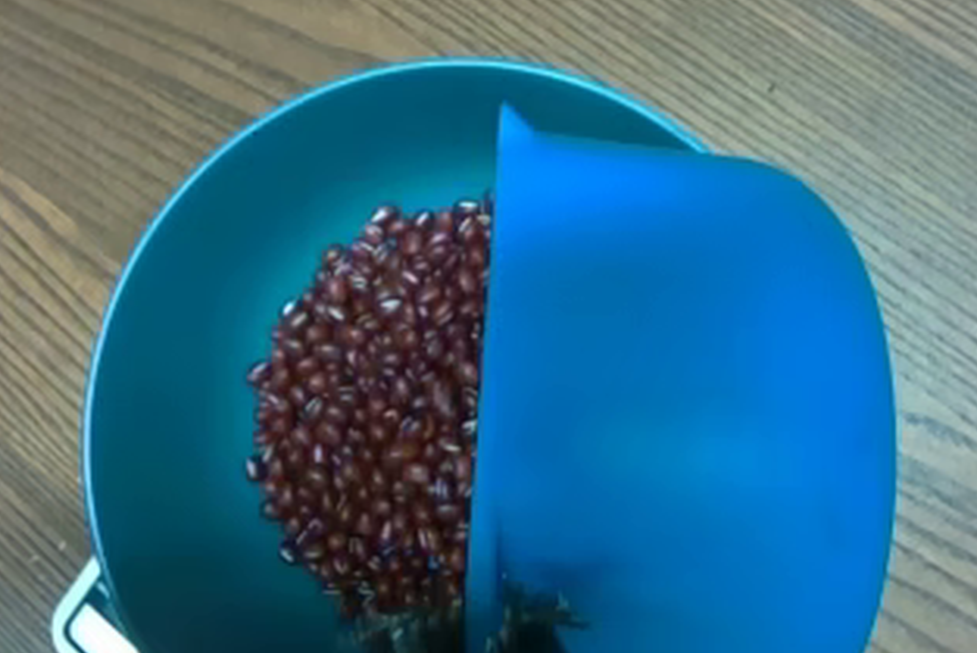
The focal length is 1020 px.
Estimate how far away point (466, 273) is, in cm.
27.2
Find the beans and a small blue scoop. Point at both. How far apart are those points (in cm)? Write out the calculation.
Beans: at (394, 407), depth ~ 27.1 cm
Small blue scoop: at (706, 451), depth ~ 10.3 cm
Offset in the image plane ~ 5.1 cm
Depth offset = 27.1 - 10.3 = 16.8 cm
Straight-line distance = sqrt(offset in the image plane**2 + depth offset**2) = sqrt(5.1**2 + 16.8**2) = 17.6 cm
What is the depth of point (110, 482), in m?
0.23
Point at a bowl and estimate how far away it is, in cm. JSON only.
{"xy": [179, 420], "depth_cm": 26.1}
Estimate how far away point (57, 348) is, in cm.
34.4
